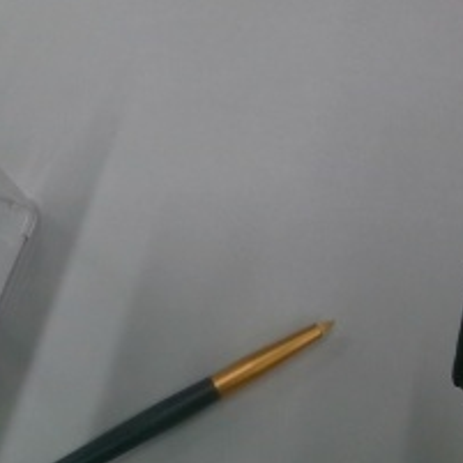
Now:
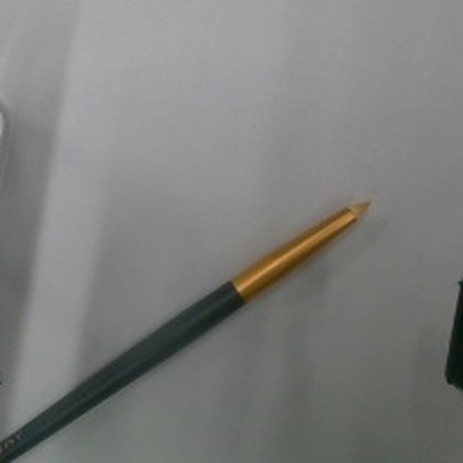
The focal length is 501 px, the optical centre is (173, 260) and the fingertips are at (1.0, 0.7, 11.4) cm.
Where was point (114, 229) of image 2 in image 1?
[113, 321]
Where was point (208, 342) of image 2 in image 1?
[184, 431]
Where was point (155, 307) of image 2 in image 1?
[140, 394]
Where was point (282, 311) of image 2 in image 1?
[256, 407]
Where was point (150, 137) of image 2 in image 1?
[156, 246]
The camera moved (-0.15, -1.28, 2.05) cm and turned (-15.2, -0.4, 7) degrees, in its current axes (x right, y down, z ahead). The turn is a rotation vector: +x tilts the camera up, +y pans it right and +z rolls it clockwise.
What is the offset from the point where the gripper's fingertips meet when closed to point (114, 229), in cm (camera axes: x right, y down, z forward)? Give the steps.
Same point in image 1: (113, 321)
Lens distortion: small
With the camera's turn undone = (113, 321) rotated by (15.2, 0.4, -7) degrees = (116, 194)
Parallax in y = 194 - 229 = -35 px
Pixels from centre = 194 - 260 = -66 px
Depth = (focal length × move down - pixels from centre × move ahead) / parallax = (501 × (-1.28) - (-66) × 2.05) / (-35) = (-641.28 - (-135.3)) / (-35) = -505.98 / (-35) = 14.5 cm
Right of the camera = (x - centre x) × depth / focal length = (114 - 173) × 14.5 / 501 = -1.7 cm
Down from the camera = (y - centre y) × depth / focal length = (229 - 260) × 14.5 / 501 = -0.9 cm
From the fingertips = (right, down, depth) - fingertips = (-1.7, -0.9, 14.5) - (1.0, 0.7, 11.4) = (-2.7, -1.6, 3.1) cm
Between the fingers? no
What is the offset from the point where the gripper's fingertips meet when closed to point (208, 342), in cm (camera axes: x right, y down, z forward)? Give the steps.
Same point in image 1: (184, 431)
Lens distortion: small
With the camera's turn undone = (184, 431) rotated by (15.2, 0.4, -7) degrees = (199, 290)
Parallax in y = 290 - 342 = -52 px
Pixels from centre = 290 - 260 = 30 px
Depth = (focal length × move down - pixels from centre × move ahead) / parallax = (501 × (-1.28) - 30 × 2.05) / (-52) = (-641.28 - 61.5) / (-52) = -702.78 / (-52) = 13.5 cm
Right of the camera = (x - centre x) × depth / focal length = (208 - 173) × 13.5 / 501 = 0.9 cm
Down from the camera = (y - centre y) × depth / focal length = (342 - 260) × 13.5 / 501 = 2.2 cm
From the fingertips = (right, down, depth) - fingertips = (0.9, 2.2, 13.5) - (1.0, 0.7, 11.4) = (-0.1, 1.5, 2.1) cm
Between the fingers? no
